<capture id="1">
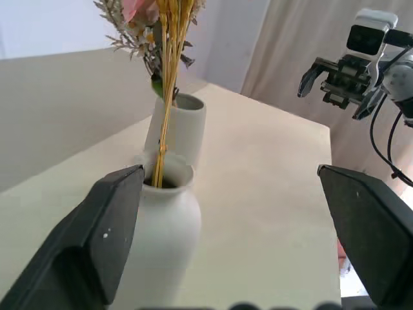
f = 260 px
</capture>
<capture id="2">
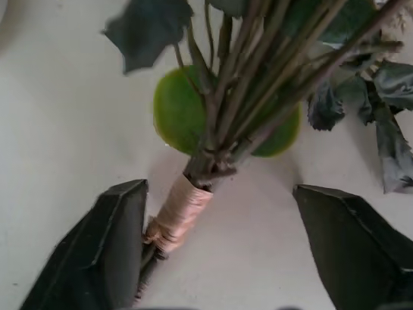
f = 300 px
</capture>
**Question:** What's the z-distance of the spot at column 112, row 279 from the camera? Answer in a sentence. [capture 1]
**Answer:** The depth at the spot at column 112, row 279 is 6.9 centimeters.

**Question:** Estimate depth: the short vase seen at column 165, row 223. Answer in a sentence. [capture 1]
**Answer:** The depth of the short vase seen at column 165, row 223 is 16.0 centimeters.

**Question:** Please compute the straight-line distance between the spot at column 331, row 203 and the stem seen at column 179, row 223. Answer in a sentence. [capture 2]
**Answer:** The distance of the spot at column 331, row 203 from the stem seen at column 179, row 223 is about 4.7 centimeters.

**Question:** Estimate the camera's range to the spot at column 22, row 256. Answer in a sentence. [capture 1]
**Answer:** Relative to the camera, the spot at column 22, row 256 sits at a depth of 23.8 centimeters.

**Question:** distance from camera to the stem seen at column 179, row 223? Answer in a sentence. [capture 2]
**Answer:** The stem seen at column 179, row 223 sits 9.7 centimeters from the camera.

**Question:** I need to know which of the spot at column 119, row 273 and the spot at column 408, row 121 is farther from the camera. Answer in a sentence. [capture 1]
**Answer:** Measured from the camera, the farther of the spot at column 119, row 273 and the spot at column 408, row 121 is the spot at column 408, row 121.

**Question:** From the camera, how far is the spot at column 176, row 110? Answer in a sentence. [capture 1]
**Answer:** Seen from the camera, the spot at column 176, row 110 lies at a depth of 26.2 centimeters.

